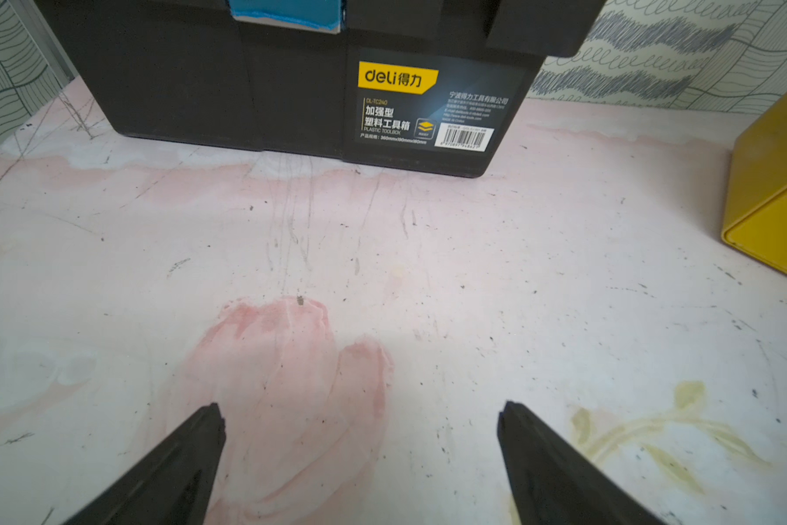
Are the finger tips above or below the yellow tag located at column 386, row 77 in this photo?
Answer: Below.
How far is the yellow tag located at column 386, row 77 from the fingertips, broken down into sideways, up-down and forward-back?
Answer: Right by 0.7 in, up by 3.9 in, forward by 6.8 in.
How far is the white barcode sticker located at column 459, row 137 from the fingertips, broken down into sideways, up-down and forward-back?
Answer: Right by 3.1 in, up by 2.4 in, forward by 7.3 in.
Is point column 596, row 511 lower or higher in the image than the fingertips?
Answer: Lower.
